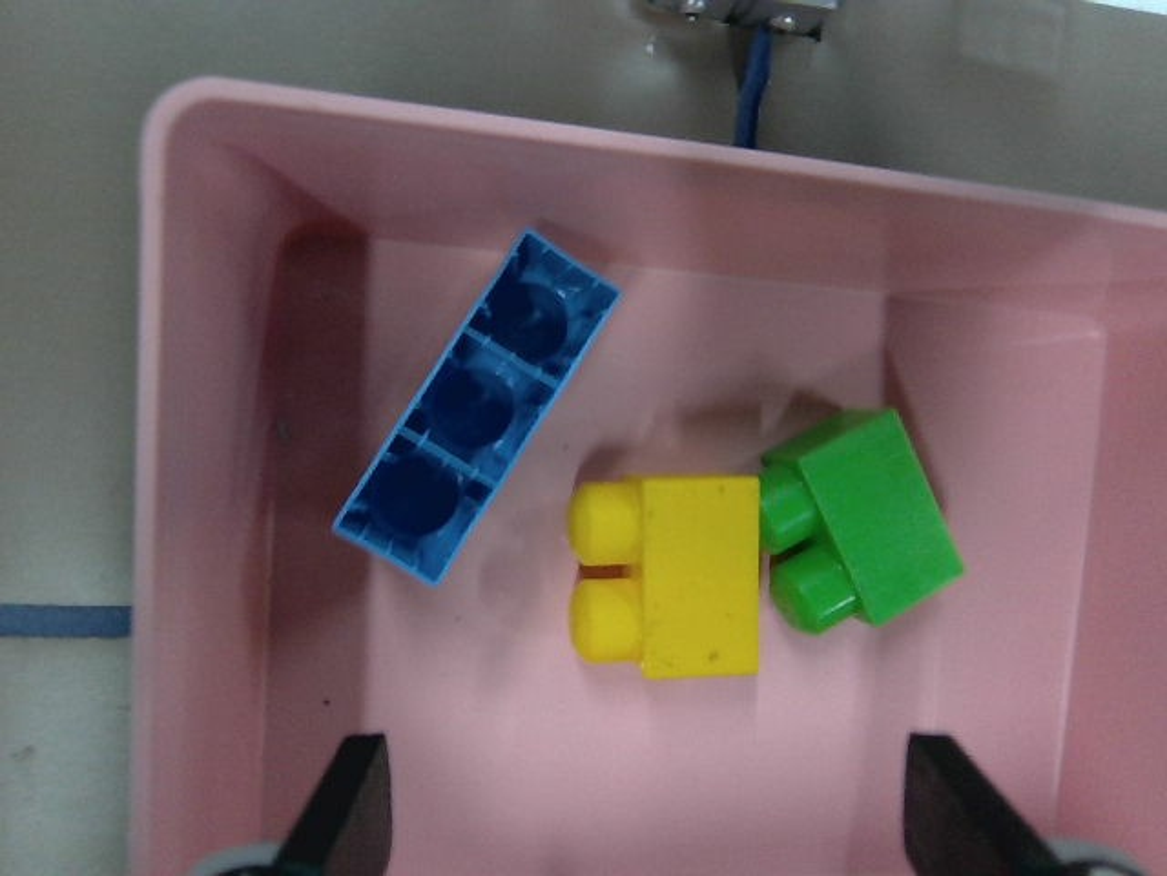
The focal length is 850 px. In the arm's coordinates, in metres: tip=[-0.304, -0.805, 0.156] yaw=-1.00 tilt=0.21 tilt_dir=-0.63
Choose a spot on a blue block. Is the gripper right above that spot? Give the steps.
Blue block: pixel (520, 345)
Where the gripper would land: (544, 581)
Gap right in the image ≈ -0.011 m
Gap up in the image ≈ 0.084 m
Image right, in the arm's axes = (cos(yaw), sin(yaw)) = (cos(-1.00), sin(-1.00)) = (0.540, -0.841)
Image up, in the arm's axes = (-sin(yaw), cos(yaw)) = (0.841, 0.540)
Move = gap right × image right + gap up × image up = -0.011 × (0.540, -0.841) + 0.084 × (0.841, 0.540) = (0.065, 0.055) m
Goal = tip + move = (-0.304, -0.805) + (0.065, 0.055) = (-0.239, -0.750) m
Distance to move = √(0.065² + 0.055²) = 0.085 m
Lined up (within 0.02 m)? 0.085 ≥ 0.02, so no
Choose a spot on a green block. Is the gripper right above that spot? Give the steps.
Green block: pixel (857, 537)
Where the gripper would land: (544, 581)
Gap right in the image ≈ 0.107 m
Gap up in the image ≈ 0.017 m
Image right, in the arm's axes = (cos(yaw), sin(yaw)) = (cos(-1.00), sin(-1.00)) = (0.540, -0.841)
Image up, in the arm's axes = (-sin(yaw), cos(yaw)) = (0.841, 0.540)
Move = gap right × image right + gap up × image up = 0.107 × (0.540, -0.841) + 0.017 × (0.841, 0.540) = (0.072, -0.081) m
Goal = tip + move = (-0.304, -0.805) + (0.072, -0.081) = (-0.232, -0.886) m
Distance to move = √(0.072² + (-0.081)²) = 0.108 m
Lined up (within 0.02 m)? 0.108 ≥ 0.02, so no
